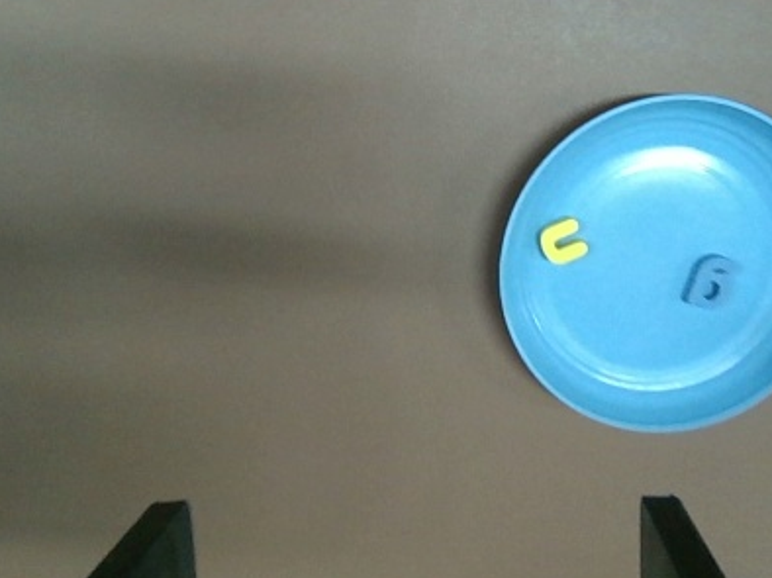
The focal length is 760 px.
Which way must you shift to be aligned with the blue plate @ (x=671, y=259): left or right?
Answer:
Right.
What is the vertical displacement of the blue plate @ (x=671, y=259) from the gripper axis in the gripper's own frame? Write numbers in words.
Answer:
One centimetre up.
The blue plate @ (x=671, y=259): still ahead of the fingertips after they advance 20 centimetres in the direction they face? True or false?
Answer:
True.
